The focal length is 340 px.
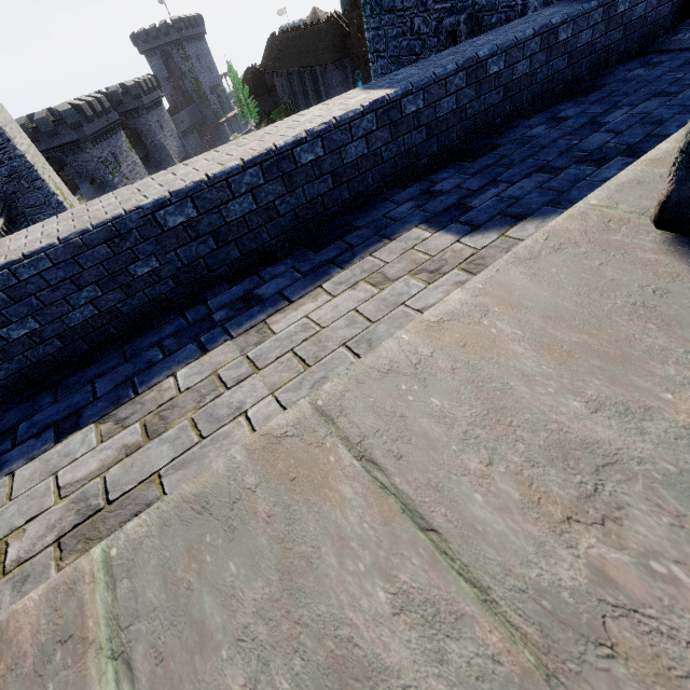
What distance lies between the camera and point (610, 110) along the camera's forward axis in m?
4.70

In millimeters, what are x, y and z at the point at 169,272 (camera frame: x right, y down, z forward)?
(-1761, -732, 3469)

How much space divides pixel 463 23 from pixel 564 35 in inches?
196

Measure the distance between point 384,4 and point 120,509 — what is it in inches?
549

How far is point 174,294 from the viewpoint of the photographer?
3.60 metres

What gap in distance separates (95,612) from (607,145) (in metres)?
5.65

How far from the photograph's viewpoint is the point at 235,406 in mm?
2475

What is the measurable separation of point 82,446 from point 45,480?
278mm

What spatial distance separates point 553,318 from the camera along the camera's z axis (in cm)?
100

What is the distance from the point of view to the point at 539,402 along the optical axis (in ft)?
2.73

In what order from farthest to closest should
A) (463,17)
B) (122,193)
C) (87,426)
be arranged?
(463,17) → (122,193) → (87,426)

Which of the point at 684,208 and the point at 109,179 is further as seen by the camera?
the point at 109,179

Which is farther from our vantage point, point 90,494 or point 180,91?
point 180,91

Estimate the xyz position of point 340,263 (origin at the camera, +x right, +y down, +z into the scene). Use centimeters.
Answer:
(-5, -83, 354)

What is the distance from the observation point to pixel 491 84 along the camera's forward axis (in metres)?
4.67

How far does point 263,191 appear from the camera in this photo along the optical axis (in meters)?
3.62

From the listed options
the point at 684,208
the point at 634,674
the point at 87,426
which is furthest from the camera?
the point at 87,426

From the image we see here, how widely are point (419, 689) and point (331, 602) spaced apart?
7.3 inches

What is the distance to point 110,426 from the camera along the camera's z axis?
8.75 feet

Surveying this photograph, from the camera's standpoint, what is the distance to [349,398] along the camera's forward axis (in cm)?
97

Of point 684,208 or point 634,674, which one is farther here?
point 684,208

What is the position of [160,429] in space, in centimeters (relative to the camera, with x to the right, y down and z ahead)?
(-135, 62, 252)

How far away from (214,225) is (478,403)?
340cm
